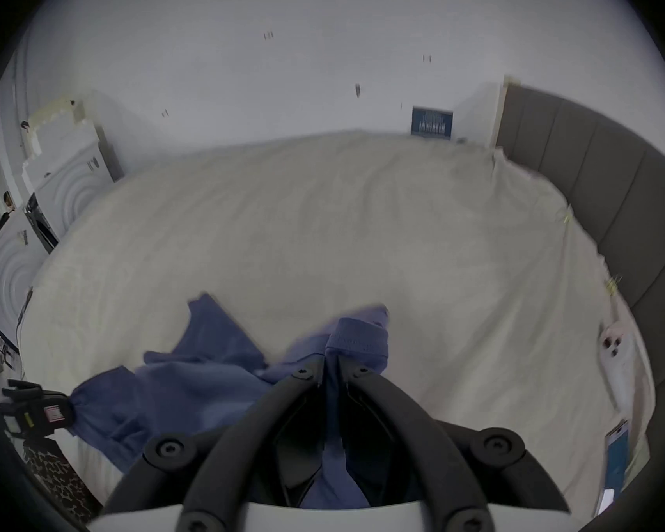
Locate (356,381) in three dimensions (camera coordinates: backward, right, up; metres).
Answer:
(-0.079, 0.009, -0.045)

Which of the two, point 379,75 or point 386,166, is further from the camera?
point 379,75

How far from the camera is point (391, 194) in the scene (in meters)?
0.410

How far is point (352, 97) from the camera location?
2.365 ft

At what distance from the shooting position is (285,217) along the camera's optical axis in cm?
38.7

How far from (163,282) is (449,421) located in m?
0.441

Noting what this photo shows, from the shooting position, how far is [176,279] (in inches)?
12.11

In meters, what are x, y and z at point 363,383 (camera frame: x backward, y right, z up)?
(-0.077, 0.012, -0.045)

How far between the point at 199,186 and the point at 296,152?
0.315 m

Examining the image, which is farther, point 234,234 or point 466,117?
point 466,117

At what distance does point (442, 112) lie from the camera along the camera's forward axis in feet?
2.303

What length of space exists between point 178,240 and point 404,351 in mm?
438

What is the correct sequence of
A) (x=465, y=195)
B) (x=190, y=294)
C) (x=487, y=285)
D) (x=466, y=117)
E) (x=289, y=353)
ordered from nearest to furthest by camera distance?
(x=289, y=353) → (x=487, y=285) → (x=190, y=294) → (x=465, y=195) → (x=466, y=117)

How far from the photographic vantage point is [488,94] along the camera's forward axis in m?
0.581

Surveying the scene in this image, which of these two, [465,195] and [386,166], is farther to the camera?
[386,166]

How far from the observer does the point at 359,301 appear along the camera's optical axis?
26.5 cm

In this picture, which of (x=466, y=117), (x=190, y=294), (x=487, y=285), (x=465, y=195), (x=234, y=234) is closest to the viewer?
(x=487, y=285)

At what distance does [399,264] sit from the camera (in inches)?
11.59

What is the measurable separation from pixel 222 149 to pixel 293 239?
829mm

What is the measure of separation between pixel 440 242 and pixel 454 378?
20.2cm

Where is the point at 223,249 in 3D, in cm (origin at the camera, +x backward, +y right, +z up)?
(-34.3, -18.3, 2.7)

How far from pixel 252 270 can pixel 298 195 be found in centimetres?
20.2

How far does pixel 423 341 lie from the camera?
223 mm
